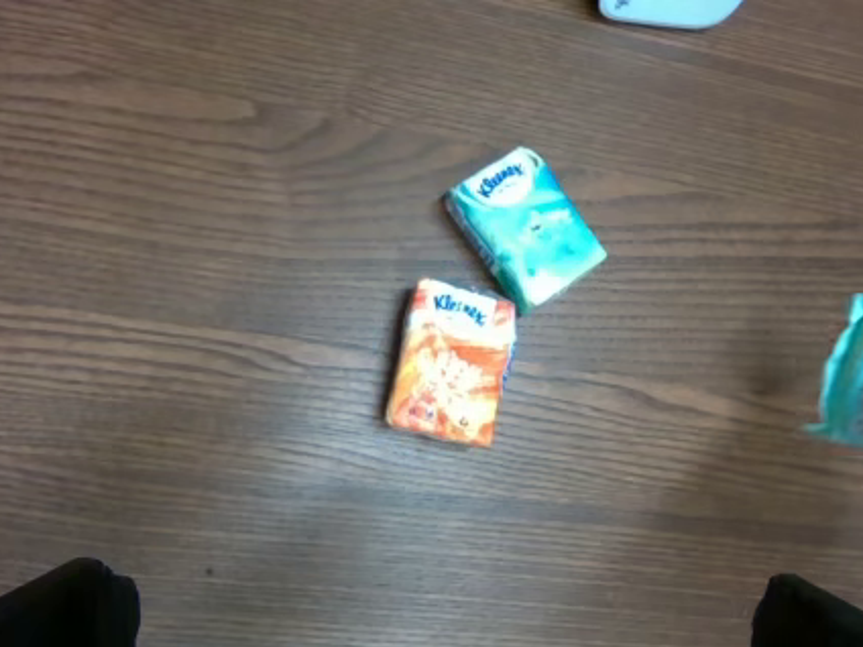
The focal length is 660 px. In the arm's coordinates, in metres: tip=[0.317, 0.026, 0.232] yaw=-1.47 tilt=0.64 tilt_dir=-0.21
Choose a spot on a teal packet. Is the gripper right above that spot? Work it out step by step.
Teal packet: at (511, 210)
Going straight down, the gripper lands at: (330, 507)
Gap right in the picture: about 0.085 m
Gap up in the picture: about 0.150 m
Picture right, in the arm's axes = (cos(yaw), sin(yaw)) = (cos(-1.47), sin(-1.47)) = (0.101, -0.995)
Picture up, in the arm's axes = (-sin(yaw), cos(yaw)) = (0.995, 0.101)
Move = gap right * picture right + gap up * picture up = 0.085 * (0.101, -0.995) + 0.150 * (0.995, 0.101) = (0.158, -0.069) m
Target = tip + move = (0.317, 0.026) + (0.158, -0.069) = (0.475, -0.043) m
Length of the move = sqrt(0.158^2 + (-0.069)^2) = 0.172 m
Lined up (within 0.02 m)? 0.172 >= 0.02, so no
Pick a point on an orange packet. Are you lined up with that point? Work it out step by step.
Orange packet: at (458, 338)
Going straight down, the gripper lands at: (330, 507)
Gap right in the picture: about 0.057 m
Gap up in the picture: about 0.082 m
Picture right, in the arm's axes = (cos(yaw), sin(yaw)) = (cos(-1.47), sin(-1.47)) = (0.101, -0.995)
Picture up, in the arm's axes = (-sin(yaw), cos(yaw)) = (0.995, 0.101)
Move = gap right * picture right + gap up * picture up = 0.057 * (0.101, -0.995) + 0.082 * (0.995, 0.101) = (0.087, -0.048) m
Target = tip + move = (0.317, 0.026) + (0.087, -0.048) = (0.404, -0.022) m
Length of the move = sqrt(0.087^2 + (-0.048)^2) = 0.099 m
Lined up (within 0.02 m)? 0.099 >= 0.02, so no
